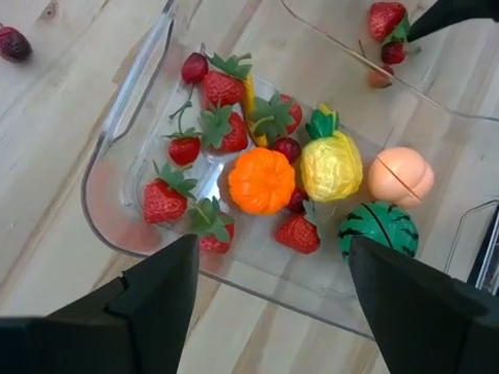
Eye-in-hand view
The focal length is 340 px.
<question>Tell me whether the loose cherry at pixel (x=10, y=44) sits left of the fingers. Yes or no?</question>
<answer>Yes</answer>
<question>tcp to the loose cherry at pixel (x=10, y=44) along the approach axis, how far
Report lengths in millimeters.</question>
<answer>146 mm</answer>
